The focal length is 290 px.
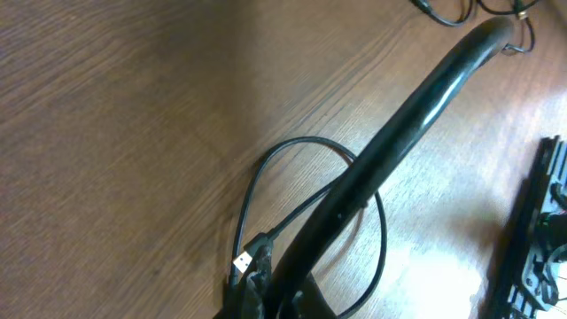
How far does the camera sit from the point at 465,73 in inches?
2.47

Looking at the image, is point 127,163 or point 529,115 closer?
point 127,163

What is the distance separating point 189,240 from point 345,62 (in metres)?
0.262

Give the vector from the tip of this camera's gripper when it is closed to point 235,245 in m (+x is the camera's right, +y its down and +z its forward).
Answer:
(-0.041, 0.041, 0.155)

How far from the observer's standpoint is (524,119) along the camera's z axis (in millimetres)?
497

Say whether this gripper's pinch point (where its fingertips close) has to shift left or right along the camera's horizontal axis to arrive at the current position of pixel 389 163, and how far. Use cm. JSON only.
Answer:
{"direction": "right", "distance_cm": 2.3}

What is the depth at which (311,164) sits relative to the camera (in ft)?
0.983

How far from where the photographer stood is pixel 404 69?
0.388 meters

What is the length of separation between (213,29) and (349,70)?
16.2 cm

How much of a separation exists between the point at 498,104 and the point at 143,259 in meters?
0.553

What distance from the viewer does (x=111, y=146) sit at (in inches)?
8.92

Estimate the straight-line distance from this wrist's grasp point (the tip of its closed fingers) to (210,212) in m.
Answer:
0.166

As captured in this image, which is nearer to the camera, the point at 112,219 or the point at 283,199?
the point at 112,219

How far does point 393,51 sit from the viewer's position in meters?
0.386

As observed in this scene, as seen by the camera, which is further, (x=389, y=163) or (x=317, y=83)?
(x=317, y=83)

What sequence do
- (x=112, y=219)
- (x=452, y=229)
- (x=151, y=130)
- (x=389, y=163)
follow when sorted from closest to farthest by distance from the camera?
(x=389, y=163)
(x=112, y=219)
(x=151, y=130)
(x=452, y=229)

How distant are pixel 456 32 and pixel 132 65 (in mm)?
476

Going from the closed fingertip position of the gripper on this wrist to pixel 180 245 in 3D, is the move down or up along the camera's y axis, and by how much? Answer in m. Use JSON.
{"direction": "down", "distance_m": 0.036}

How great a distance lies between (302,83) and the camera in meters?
0.314

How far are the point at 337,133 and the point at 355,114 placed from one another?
0.038m

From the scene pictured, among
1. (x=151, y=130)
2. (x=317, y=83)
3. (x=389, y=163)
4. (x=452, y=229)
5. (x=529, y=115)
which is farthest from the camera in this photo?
(x=529, y=115)

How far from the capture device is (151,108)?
24.4cm

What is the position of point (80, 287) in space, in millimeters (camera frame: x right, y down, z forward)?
(-145, 90, 202)

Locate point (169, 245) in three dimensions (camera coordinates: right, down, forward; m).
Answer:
(-0.092, 0.069, 0.231)

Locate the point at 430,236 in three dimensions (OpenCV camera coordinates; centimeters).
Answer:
(18.0, 9.4, 35.2)

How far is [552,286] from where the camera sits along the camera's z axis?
0.389 m

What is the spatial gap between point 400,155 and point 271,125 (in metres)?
0.233
